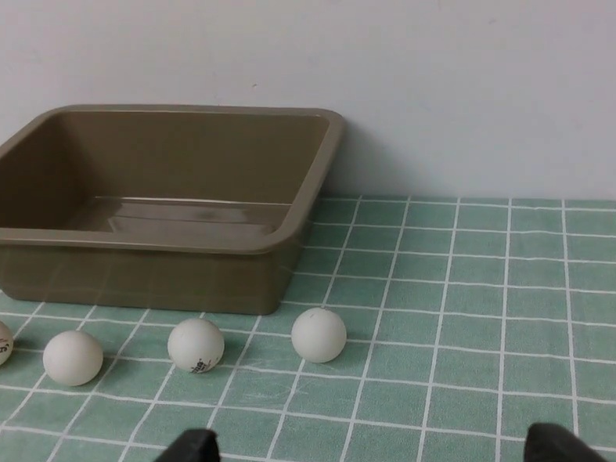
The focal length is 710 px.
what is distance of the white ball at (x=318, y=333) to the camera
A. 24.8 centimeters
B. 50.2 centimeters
B. 50.2 centimeters
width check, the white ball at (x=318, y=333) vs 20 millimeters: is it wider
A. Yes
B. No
A. Yes
